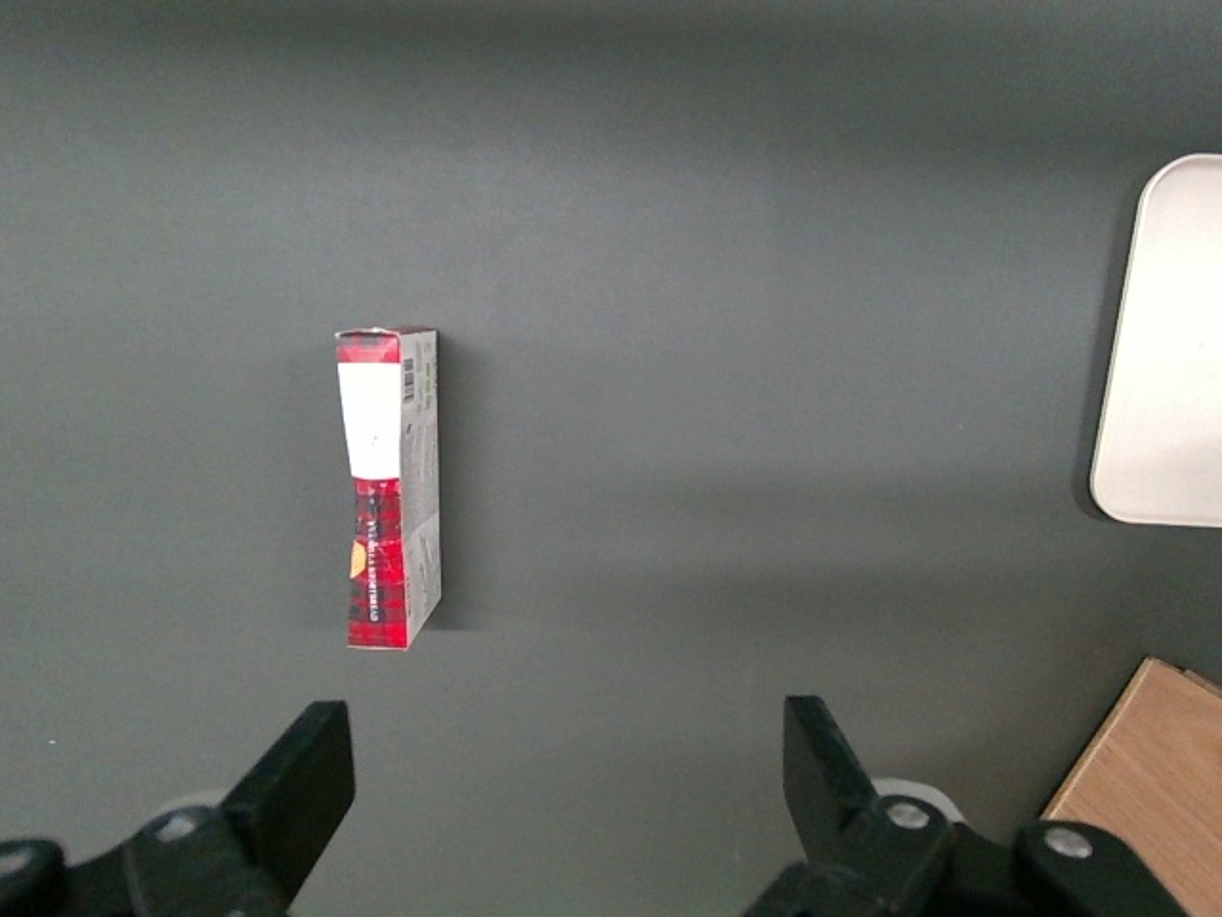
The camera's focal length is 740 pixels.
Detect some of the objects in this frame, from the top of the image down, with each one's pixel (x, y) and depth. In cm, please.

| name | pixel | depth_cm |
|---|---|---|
| red and white box | [388, 377] | 42.9 |
| white tray | [1159, 438] | 53.6 |
| brown wooden box | [1152, 774] | 53.3 |

